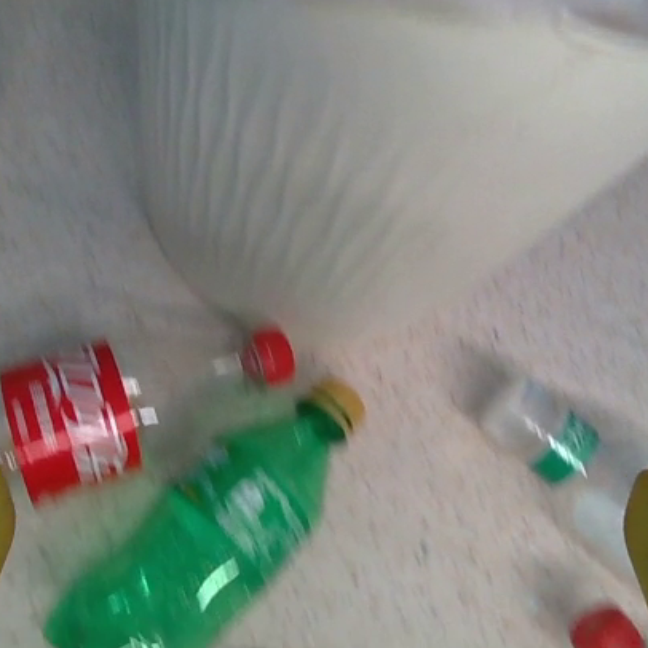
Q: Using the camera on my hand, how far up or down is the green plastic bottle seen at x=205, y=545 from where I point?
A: Down 13.1cm
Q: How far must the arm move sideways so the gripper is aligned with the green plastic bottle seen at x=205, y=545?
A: Left 4.3cm
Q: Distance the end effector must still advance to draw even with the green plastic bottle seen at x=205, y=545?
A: 9.8cm
